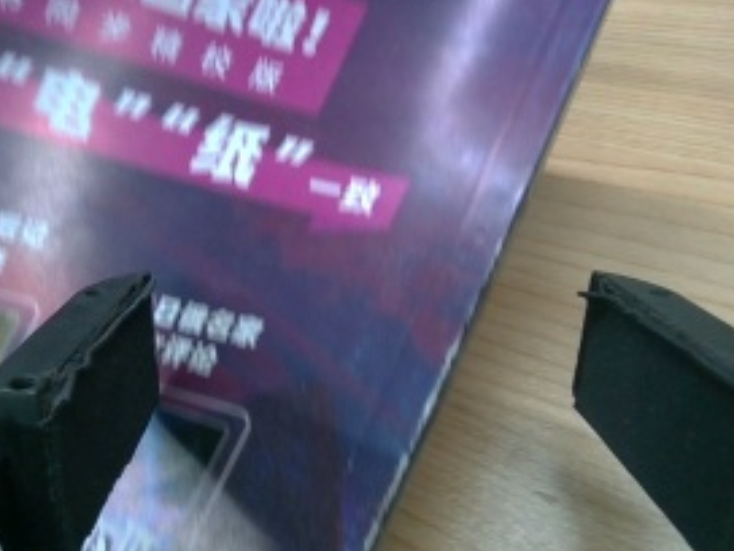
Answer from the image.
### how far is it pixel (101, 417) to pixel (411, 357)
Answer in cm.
4.1 cm

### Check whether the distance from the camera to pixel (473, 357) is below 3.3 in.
no

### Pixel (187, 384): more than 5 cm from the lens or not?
yes

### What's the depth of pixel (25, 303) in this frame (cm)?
9.4 cm

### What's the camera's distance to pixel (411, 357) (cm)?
8.3 cm

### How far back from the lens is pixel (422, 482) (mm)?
126 mm

